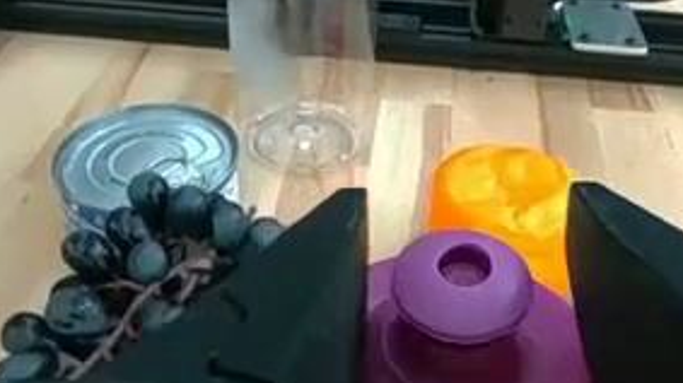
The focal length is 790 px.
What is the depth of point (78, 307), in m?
0.29
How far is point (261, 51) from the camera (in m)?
0.40
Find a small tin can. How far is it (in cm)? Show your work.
Location: (167, 138)
Opposite edges: (54, 180), (238, 141)
Apparent size = √((238 − 54)² + (180 − 141)²) = 188 px
Actual size ≈ 8.4 cm
Distance = focal length × actual size / apparent size = 790 × 8.4 / 188 = 35.3 cm
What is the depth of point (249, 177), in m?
0.42
